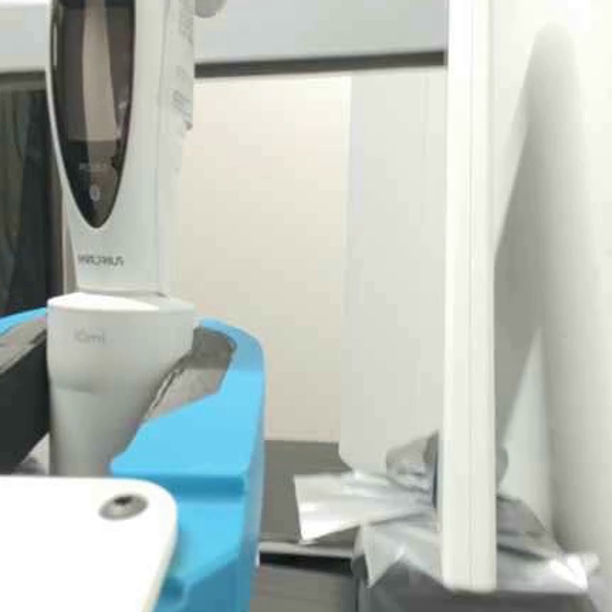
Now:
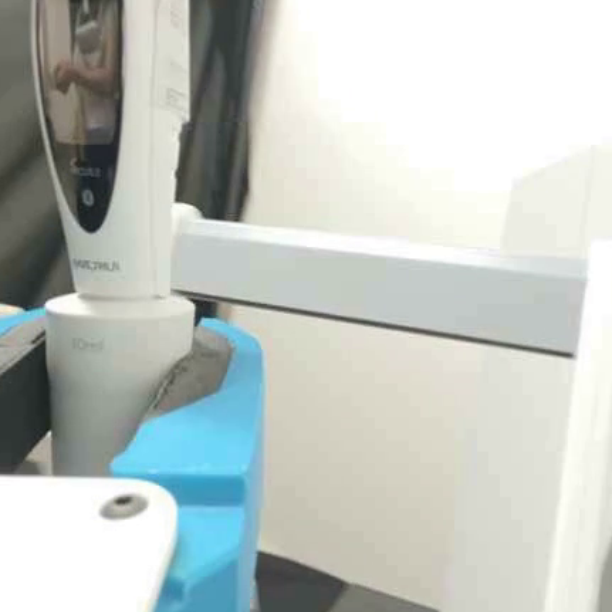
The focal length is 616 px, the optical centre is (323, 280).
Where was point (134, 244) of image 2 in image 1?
moved
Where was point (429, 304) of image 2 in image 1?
[302, 27]
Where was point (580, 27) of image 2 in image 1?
out of view
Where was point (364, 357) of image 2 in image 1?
[239, 245]
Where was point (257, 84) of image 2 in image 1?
out of view
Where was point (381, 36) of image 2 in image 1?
out of view
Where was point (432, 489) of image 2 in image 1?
[323, 359]
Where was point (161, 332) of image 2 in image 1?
moved
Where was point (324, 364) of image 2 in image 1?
[199, 259]
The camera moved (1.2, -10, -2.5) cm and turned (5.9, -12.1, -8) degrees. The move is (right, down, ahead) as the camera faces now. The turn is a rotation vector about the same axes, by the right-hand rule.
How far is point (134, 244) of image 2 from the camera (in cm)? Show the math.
In image 1: it moved, so can't triangulate
Estimated depth: about 11.1 cm
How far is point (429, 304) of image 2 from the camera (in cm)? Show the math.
In image 1: (302, 27)
Lens distortion: small
With the camera's turn undone = (302, 27) rotated by (-5.9, 12.1, 8) degrees = (462, 103)
Disparity in y = 103 - 304 = -201 px
Pixels from centre = 103 - 280 = -177 px
Depth = (focal length * move down - pixels from centre * move ahead) / disparity = (616 * (-10) - (-177) * (-2.5)) / (-201) = (-6160 - 442.5) / (-201) = -6602.5 / (-201) = 32.8 cm
